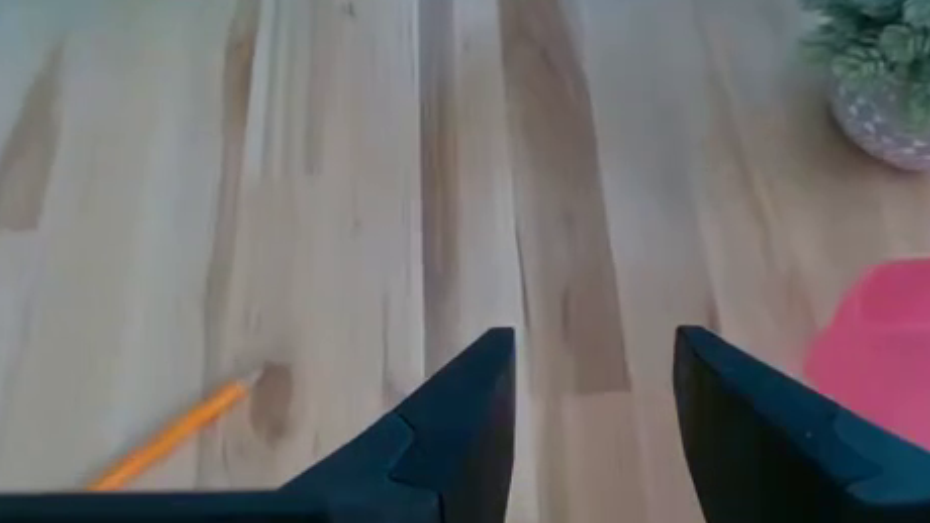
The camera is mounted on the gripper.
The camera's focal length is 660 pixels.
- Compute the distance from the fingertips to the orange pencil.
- approximately 0.223 m
